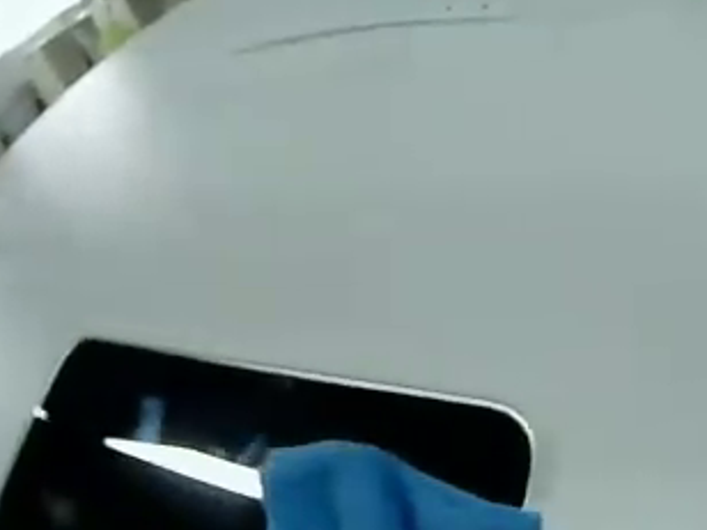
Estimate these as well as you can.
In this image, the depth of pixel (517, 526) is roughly 10.0 centimetres.
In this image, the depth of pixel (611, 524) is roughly 11.0 centimetres.
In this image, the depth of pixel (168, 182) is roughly 31.5 centimetres.
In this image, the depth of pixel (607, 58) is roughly 29.0 centimetres.
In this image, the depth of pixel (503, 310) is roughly 17.1 centimetres.
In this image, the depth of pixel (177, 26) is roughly 74.6 centimetres.
